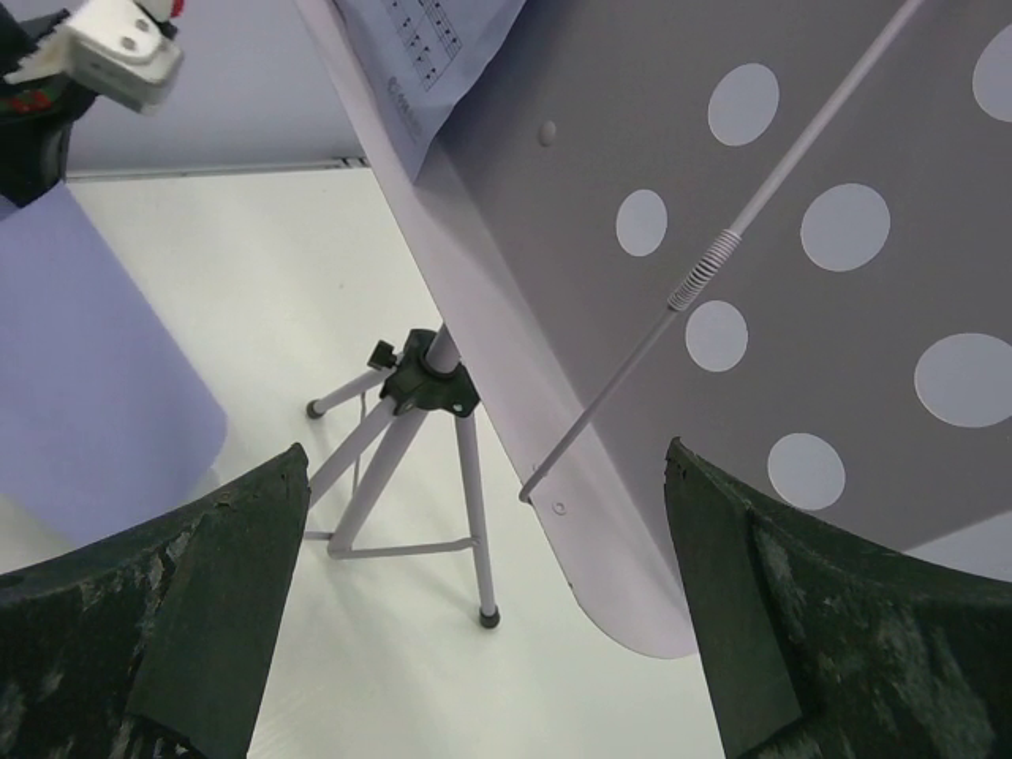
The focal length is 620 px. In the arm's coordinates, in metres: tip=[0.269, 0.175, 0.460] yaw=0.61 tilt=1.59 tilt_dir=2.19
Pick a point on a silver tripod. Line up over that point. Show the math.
Silver tripod: at (427, 380)
Going straight down, the gripper lands: below the picture
Gap right in the picture ~ 0.026 m
Gap up in the picture ~ 0.159 m
Picture right, in the arm's axes = (cos(yaw), sin(yaw)) = (cos(0.61), sin(0.61)) = (0.820, 0.573)
Picture up, in the arm's axes = (-sin(yaw), cos(yaw)) = (-0.573, 0.820)
Move = gap right * picture right + gap up * picture up = 0.026 * (0.820, 0.573) + 0.159 * (-0.573, 0.820) = (-0.070, 0.145) m
Goal = tip + move = (0.269, 0.175) + (-0.070, 0.145) = (0.199, 0.320) m
Length of the move = sqrt((-0.070)**2 + 0.145**2) = 0.161 m
Lined up before moving (within 0.02 m)? 0.161 >= 0.02, so no
